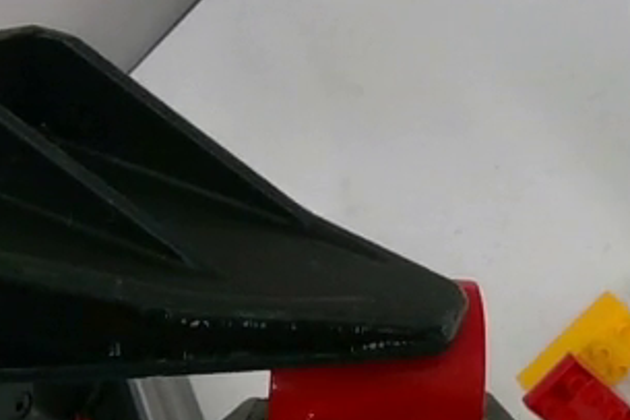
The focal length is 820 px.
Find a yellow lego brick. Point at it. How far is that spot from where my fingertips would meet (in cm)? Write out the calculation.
Where the fingertips would meet: pixel (372, 414), depth ≈ 14.9 cm
Yellow lego brick: pixel (610, 342), depth ≈ 39.0 cm
Ahead = object depth - fingertip depth = 39.0 - 14.9 = 24.1 cm
Right of the fingertips ≈ 10.5 cm
Down from the fingertips ≈ -0.3 cm
Distance = √(ahead² + right² + down²) = √(24.1² + 10.5² + (-0.3)²) = 26.3 cm
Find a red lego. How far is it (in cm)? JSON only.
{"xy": [569, 396], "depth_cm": 37.5}
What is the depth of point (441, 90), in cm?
52.3
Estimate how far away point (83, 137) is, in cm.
12.9
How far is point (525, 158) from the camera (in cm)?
47.7
